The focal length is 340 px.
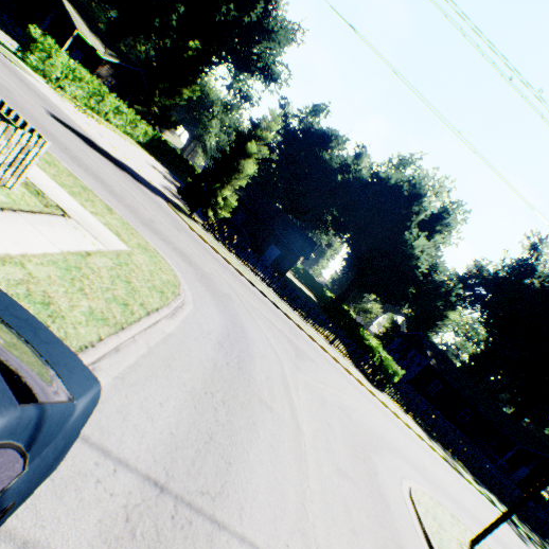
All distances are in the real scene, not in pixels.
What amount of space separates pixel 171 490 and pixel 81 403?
2165 mm

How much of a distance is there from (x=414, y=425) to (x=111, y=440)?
78.0 feet

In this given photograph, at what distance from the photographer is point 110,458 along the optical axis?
3690mm

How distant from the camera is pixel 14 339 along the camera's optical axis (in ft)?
7.61

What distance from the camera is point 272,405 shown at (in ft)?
26.8

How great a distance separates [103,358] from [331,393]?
10.2 metres

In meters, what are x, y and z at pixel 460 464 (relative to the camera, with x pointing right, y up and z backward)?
(13.57, -13.90, -24.16)

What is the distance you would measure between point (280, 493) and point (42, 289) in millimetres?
4972

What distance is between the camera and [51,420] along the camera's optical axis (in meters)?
2.01

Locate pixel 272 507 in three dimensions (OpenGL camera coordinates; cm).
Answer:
(-2, -359, -504)

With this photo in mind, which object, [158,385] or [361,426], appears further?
[361,426]

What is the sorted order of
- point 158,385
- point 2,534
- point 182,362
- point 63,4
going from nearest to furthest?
1. point 2,534
2. point 158,385
3. point 182,362
4. point 63,4

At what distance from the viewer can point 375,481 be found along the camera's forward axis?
9.14 meters

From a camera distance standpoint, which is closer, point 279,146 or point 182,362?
point 182,362

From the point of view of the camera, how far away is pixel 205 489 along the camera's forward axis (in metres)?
4.33

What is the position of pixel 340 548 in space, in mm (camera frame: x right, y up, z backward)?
(1114, -4593, -5449)

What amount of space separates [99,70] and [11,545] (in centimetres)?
4508

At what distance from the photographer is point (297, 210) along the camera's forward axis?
203ft

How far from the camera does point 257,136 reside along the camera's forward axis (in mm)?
23008

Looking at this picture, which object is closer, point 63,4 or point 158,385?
point 158,385

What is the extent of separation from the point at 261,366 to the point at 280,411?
183cm

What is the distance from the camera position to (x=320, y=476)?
22.9 feet

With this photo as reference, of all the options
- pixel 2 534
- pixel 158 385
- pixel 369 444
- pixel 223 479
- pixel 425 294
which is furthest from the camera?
pixel 425 294
